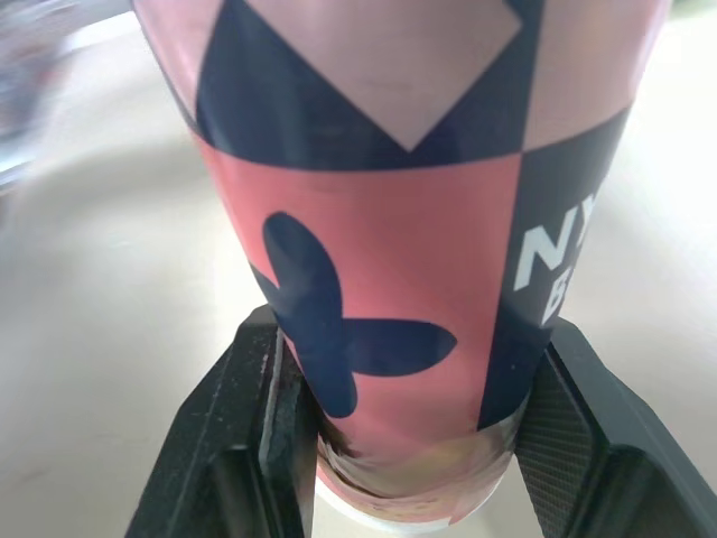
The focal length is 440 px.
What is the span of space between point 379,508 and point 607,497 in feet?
0.120

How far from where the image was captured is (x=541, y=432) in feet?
0.220

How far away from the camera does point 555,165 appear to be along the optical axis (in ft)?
0.139

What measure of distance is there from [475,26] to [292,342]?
4.2 cm

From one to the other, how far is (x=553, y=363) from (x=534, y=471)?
1.9 cm

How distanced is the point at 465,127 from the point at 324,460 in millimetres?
60

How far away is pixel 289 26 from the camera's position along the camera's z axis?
0.113ft

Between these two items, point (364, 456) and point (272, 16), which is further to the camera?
point (364, 456)

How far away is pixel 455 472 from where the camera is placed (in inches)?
2.67

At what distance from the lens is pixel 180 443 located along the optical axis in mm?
55

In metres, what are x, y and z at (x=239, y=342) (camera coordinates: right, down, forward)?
(-0.018, 0.011, 0.067)

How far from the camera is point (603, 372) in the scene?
0.063 meters

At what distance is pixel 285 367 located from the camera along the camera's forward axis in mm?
64

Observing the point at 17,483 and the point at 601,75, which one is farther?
the point at 17,483

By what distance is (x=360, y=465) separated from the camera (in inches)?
2.70

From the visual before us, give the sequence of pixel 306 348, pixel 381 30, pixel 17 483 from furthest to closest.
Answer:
pixel 17 483 → pixel 306 348 → pixel 381 30

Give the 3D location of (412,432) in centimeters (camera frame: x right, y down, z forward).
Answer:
(0.7, 2.2, 6.0)

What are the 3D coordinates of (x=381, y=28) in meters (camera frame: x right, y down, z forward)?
(0.002, -0.018, 0.033)

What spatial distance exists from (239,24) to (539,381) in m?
0.062

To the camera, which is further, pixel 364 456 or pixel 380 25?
pixel 364 456

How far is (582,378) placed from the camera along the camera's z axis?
0.062 m

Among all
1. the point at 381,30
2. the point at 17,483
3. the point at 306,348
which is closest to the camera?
the point at 381,30
